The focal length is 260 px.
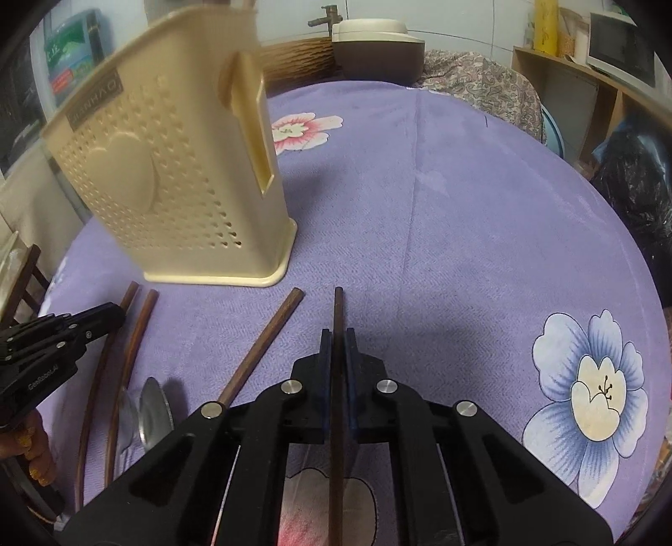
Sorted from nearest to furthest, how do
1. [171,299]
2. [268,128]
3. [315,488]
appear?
[315,488] → [268,128] → [171,299]

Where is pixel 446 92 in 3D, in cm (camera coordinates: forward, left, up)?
(49.1, -27.5, 44.8)

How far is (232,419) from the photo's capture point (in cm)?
6.4

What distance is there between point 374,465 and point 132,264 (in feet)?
0.813

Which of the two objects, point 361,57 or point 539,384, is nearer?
point 539,384

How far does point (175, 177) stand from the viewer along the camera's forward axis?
94 millimetres

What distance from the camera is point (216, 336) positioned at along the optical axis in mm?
140

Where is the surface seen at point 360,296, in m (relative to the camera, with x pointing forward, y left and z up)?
(0.148, -0.013, -0.015)

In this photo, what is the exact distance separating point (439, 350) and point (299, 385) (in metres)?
0.081

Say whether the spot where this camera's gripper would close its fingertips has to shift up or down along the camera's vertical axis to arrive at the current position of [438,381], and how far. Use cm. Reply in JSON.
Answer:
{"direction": "down", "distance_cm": 1.8}

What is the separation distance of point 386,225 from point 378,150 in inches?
4.70

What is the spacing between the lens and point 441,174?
0.215m

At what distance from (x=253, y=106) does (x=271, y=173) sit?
0.043 metres

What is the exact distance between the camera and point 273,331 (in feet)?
0.441

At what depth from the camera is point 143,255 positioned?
15.1cm

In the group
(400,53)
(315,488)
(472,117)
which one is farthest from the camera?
(400,53)

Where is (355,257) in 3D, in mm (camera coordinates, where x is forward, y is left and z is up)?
(166, -12, 9)

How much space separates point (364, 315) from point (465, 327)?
58 millimetres

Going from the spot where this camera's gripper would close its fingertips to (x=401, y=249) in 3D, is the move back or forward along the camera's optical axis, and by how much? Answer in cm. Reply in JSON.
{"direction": "forward", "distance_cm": 3.7}

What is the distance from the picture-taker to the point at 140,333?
0.141m

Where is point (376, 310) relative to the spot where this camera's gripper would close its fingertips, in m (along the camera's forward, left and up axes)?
(0.012, -0.021, 0.015)

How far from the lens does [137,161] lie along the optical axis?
0.276 feet

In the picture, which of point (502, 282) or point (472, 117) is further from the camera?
point (472, 117)

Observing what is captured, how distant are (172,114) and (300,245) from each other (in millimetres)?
121

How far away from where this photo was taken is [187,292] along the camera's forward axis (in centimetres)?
16.2

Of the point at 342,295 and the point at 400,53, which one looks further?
the point at 400,53

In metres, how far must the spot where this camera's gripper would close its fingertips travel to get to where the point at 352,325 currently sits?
0.013
